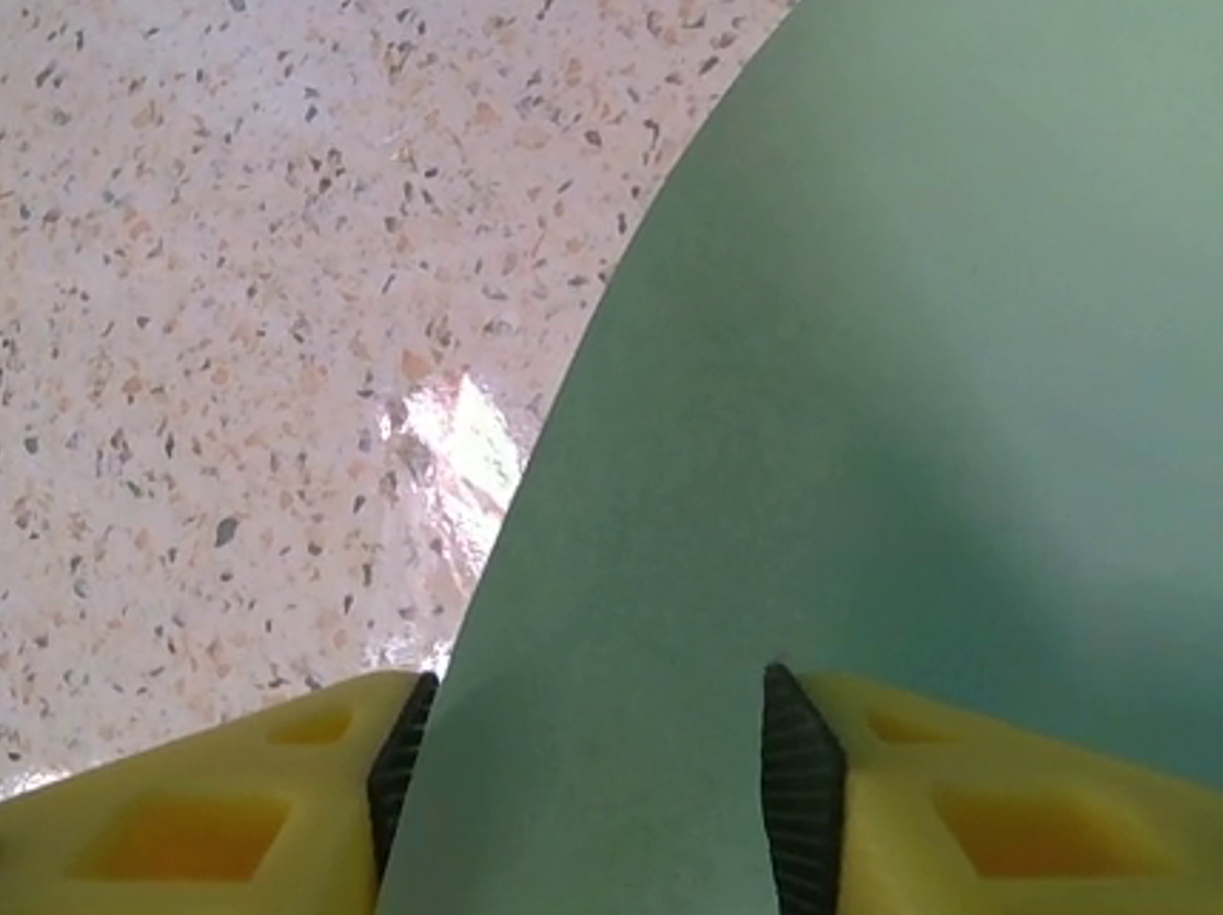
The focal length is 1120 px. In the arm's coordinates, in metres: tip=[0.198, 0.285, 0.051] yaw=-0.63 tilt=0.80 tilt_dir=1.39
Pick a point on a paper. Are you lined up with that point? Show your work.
Paper: at (1041, 249)
Where the gripper would land if lowered straight down: (749, 690)
Offset right in the picture ≈ 0.037 m
Offset up in the picture ≈ 0.048 m
Picture right, in the arm's axes = (cos(yaw), sin(yaw)) = (cos(-0.63), sin(-0.63)) = (0.808, -0.589)
Picture up, in the arm's axes = (-sin(yaw), cos(yaw)) = (0.589, 0.808)
Move = offset right * picture right + offset up * picture up = 0.037 * (0.808, -0.589) + 0.048 * (0.589, 0.808) = (0.058, 0.017) m
New position = tip + move = (0.198, 0.285) + (0.058, 0.017) = (0.256, 0.302) m
Distance to move = sqrt(0.058^2 + 0.017^2) = 0.060 m
Lined up (within 0.02 m)? 0.060 >= 0.02, so no
